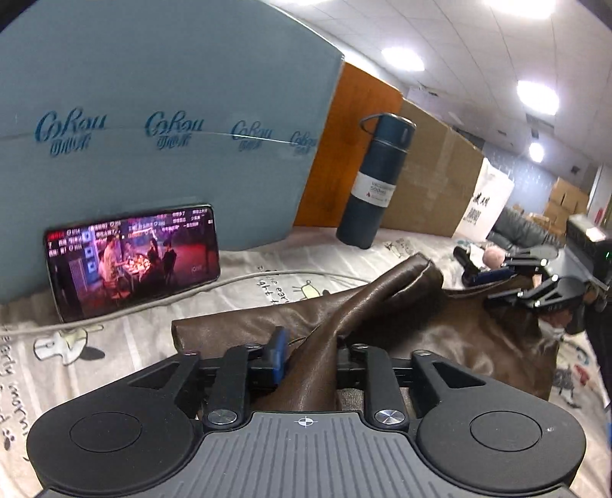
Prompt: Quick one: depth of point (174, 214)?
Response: About 227 mm.

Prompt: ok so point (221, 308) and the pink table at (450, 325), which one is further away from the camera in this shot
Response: I'd need a view that shows the pink table, and this one doesn't.

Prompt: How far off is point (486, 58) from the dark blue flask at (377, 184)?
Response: Approximately 3684 mm.

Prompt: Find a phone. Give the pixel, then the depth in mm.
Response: (132, 264), 196 mm

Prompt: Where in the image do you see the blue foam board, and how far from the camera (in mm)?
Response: (153, 115), 172 mm

